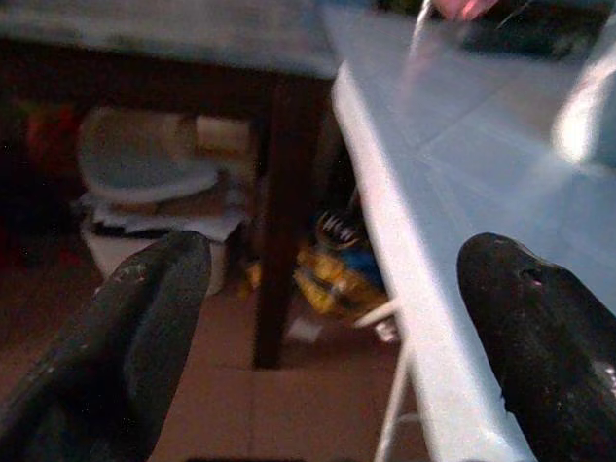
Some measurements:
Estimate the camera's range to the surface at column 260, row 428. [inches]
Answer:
Somewhere near 31.7 inches.
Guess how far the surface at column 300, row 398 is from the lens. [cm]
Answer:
Close to 86.1 centimetres.
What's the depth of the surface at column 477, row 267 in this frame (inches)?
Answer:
The surface at column 477, row 267 sits about 3.7 inches away.
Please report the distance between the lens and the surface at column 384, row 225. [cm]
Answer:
Roughly 26.3 centimetres.
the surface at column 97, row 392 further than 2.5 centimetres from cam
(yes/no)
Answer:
yes
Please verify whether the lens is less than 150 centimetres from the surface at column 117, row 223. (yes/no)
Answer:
yes
